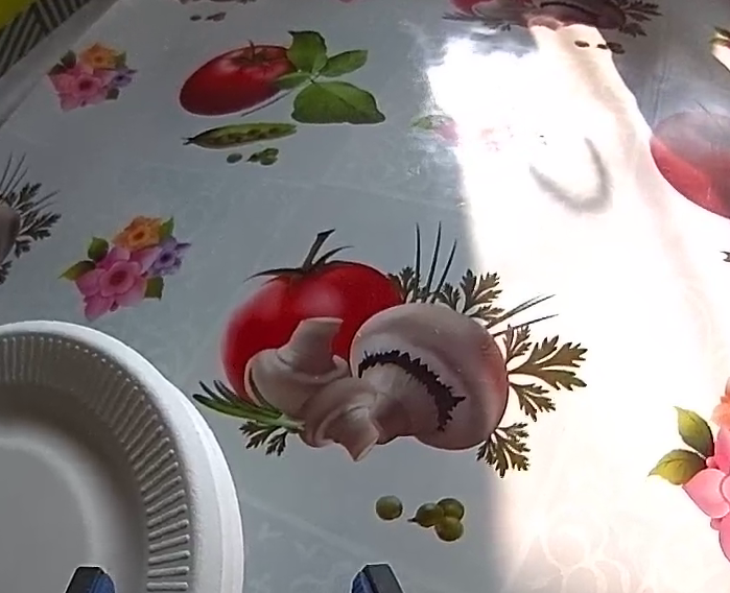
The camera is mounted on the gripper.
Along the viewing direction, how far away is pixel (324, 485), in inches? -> It's 7.3 inches away.
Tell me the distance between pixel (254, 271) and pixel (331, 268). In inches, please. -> Around 1.2 inches, point to point.
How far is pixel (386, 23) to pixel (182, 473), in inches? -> 11.2 inches
